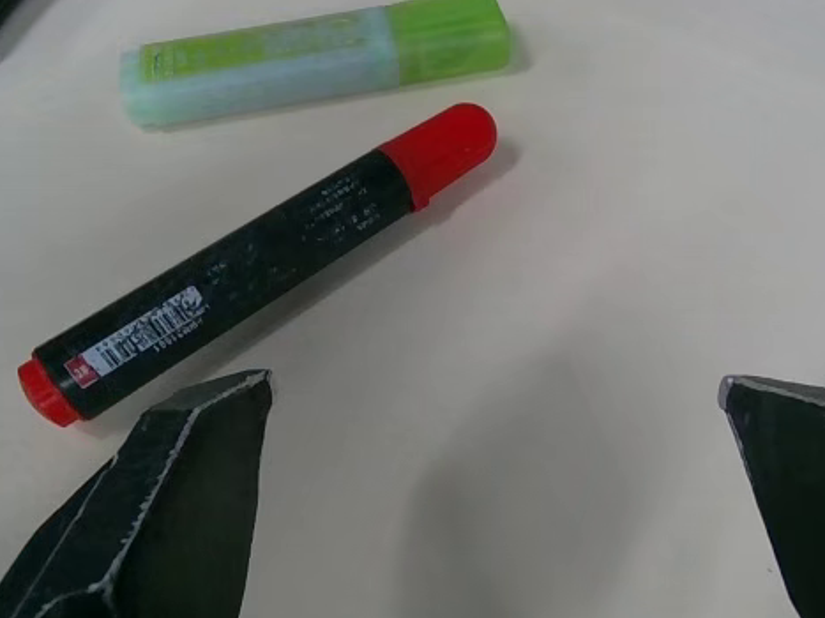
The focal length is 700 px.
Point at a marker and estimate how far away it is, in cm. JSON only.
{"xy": [260, 263], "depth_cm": 16.0}
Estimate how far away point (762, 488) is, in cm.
9.3
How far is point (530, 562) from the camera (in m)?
0.14
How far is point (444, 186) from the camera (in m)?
0.19
